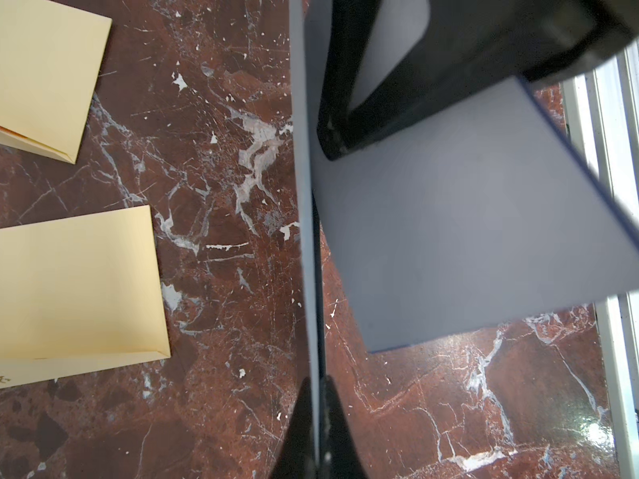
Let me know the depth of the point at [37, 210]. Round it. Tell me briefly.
I'd say 0.21 m.
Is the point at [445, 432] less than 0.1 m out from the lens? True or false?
False
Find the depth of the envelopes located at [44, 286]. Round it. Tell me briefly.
The depth is 0.20 m.
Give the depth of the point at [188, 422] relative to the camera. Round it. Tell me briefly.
About 0.21 m from the camera.
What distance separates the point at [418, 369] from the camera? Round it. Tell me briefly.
It's 0.21 m away.
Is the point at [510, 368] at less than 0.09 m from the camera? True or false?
False
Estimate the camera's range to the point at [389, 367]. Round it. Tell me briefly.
The camera is 0.21 m from the point at [389, 367].
